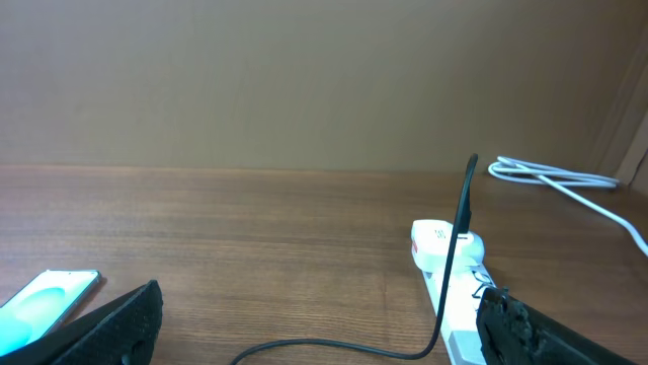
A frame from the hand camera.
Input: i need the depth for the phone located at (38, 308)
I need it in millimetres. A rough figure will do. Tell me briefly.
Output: I'd say 313 mm.
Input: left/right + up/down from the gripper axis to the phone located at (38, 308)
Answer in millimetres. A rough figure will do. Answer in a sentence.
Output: It's 272 mm to the left and 170 mm down in the gripper's frame.
